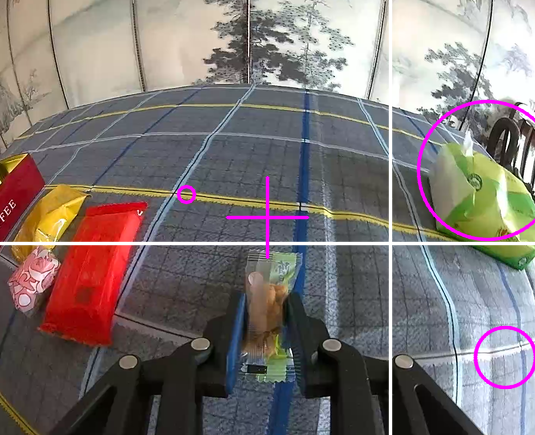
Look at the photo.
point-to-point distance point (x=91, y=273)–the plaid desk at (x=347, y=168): 23.2 cm
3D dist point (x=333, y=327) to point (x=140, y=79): 116.4 cm
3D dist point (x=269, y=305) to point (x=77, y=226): 17.9 cm
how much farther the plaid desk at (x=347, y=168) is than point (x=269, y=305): 11.6 cm
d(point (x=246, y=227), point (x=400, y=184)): 16.2 cm
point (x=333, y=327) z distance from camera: 11.4 cm
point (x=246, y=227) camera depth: 16.5 cm
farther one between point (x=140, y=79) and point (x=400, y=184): point (x=140, y=79)
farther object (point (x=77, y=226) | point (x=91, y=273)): point (x=77, y=226)
